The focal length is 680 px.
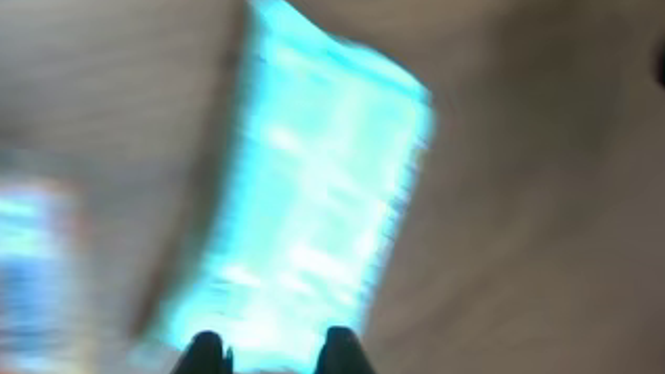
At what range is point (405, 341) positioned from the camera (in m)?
0.314

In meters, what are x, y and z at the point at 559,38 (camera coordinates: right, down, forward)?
(0.105, -0.070, 0.325)

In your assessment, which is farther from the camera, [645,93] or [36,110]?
[645,93]

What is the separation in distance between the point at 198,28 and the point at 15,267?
10.3cm

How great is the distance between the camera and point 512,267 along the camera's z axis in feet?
1.125

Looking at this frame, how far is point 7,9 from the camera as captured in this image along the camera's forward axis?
190 mm

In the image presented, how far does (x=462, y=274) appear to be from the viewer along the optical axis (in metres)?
0.324

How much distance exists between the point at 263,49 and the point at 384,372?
0.522ft

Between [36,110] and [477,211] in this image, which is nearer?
[36,110]

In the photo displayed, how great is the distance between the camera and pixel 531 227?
13.51 inches

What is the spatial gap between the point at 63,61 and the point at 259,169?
0.071m

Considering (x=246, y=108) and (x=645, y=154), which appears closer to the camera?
(x=246, y=108)

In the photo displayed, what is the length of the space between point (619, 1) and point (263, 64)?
0.208m

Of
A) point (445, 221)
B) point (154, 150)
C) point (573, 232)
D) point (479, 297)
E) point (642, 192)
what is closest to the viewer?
point (154, 150)

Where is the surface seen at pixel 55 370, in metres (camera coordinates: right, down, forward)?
(-0.071, 0.047, 0.173)

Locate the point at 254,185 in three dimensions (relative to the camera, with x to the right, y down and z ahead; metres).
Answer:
(-0.026, -0.001, 0.225)

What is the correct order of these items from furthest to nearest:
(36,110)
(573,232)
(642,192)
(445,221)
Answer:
(642,192) → (573,232) → (445,221) → (36,110)

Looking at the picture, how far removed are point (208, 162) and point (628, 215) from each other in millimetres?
251

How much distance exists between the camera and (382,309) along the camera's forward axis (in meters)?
0.302

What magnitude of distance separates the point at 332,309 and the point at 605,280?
19.4 cm

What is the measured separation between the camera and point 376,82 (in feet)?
0.794

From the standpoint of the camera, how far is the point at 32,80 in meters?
0.199

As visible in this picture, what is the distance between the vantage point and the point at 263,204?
0.229 m
